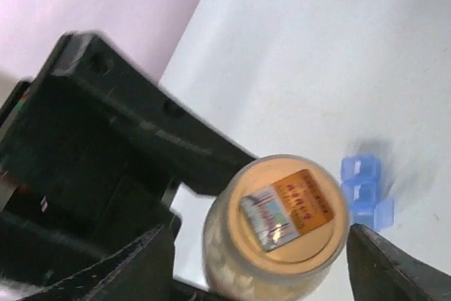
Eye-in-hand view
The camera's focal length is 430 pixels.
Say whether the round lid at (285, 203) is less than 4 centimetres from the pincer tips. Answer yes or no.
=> yes
